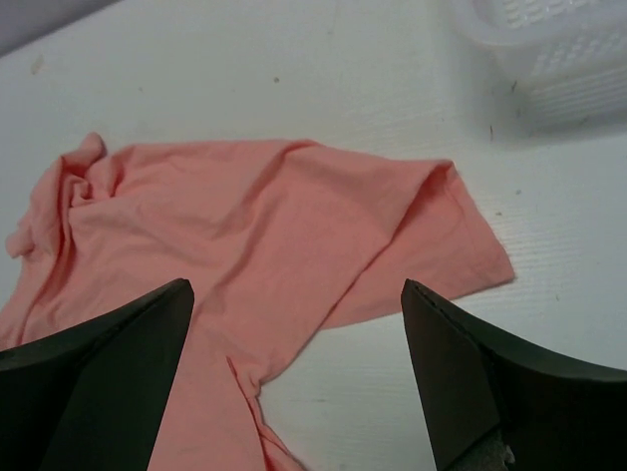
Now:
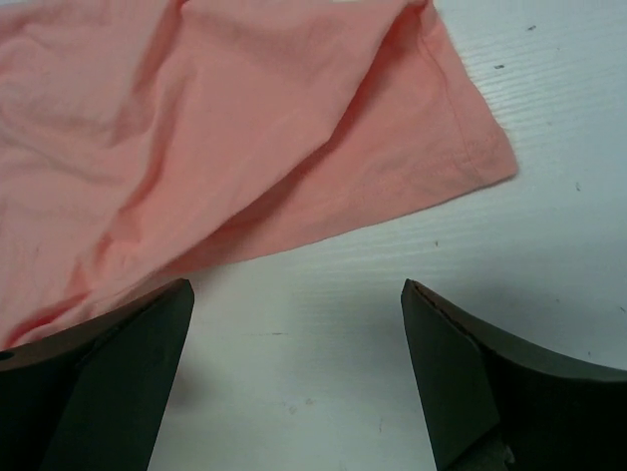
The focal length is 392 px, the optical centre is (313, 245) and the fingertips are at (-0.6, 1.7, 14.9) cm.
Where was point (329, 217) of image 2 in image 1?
[375, 302]
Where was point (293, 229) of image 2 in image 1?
[348, 309]
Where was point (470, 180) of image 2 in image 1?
[480, 279]
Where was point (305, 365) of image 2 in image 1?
[342, 431]
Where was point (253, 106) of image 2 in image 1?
[328, 219]
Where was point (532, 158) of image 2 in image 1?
[524, 275]
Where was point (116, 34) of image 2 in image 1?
[235, 166]
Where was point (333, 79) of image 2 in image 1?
[388, 205]
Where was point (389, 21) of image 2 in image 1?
[426, 173]
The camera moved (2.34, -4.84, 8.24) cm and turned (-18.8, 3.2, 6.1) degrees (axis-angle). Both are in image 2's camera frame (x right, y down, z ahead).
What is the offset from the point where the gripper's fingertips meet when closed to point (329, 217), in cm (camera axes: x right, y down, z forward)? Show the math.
Match in image 1: (375, 302)
Lens distortion: small
With the camera's turn undone = (375, 302) rotated by (18.8, -3.2, -6.1) degrees = (352, 167)
Shift in y = 167 − 217 = -50 px
Pixels from centre = 167 − 245 = -78 px
Depth = (focal length × move down − pixels from centre × move ahead) / shift = (392 × (-4.84) − (-78) × 8.24) / (-50) = (-1897.28 − (-642.72)) / (-50) = -1254.56 / (-50) = 25.1 cm
Right of the camera = (x − centre x) × depth / focal length = (329 − 313) × 25.1 / 392 = 1.0 cm
Down from the camera = (y − centre y) × depth / focal length = (217 − 245) × 25.1 / 392 = -1.8 cm
From the fingertips = (right, down, depth) − fingertips = (1.0, -1.8, 25.1) − (-0.6, 1.7, 14.9) = (1.6, -3.5, 10.2) cm
If I closed now, would that point be between the fingertips? no
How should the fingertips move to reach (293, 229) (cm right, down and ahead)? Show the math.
Match in image 1: (348, 309)
Lens distortion: small
With the camera's turn undone = (348, 309) rotated by (18.8, -3.2, -6.1) degrees = (326, 176)
Shift in y = 176 − 229 = -53 px
Pixels from centre = 176 − 245 = -69 px
Depth = (focal length × move down − pixels from centre × move ahead) / shift = (392 × (-4.84) − (-69) × 8.24) / (-53) = (-1897.28 − (-568.56)) / (-53) = -1328.72 / (-53) = 25.1 cm
Right of the camera = (x − centre x) × depth / focal length = (293 − 313) × 25.1 / 392 = -1.3 cm
Down from the camera = (y − centre y) × depth / focal length = (229 − 245) × 25.1 / 392 = -1.0 cm
From the fingertips = (right, down, depth) − fingertips = (-1.3, -1.0, 25.1) − (-0.6, 1.7, 14.9) = (-0.7, -2.7, 10.2) cm
If I closed now, would that point be between the fingertips? no
